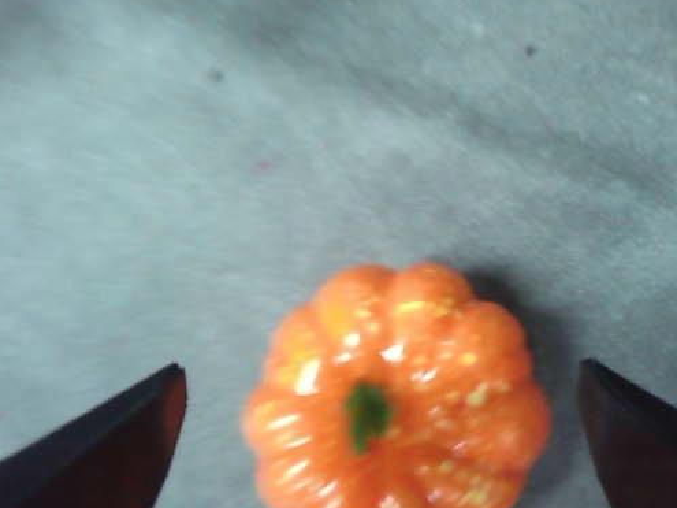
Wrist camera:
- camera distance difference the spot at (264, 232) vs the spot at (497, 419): 8 cm
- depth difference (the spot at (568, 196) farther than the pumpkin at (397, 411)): 5 cm
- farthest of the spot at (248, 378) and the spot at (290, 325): the spot at (248, 378)
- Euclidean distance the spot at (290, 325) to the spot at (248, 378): 6 cm
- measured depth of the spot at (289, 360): 17 cm
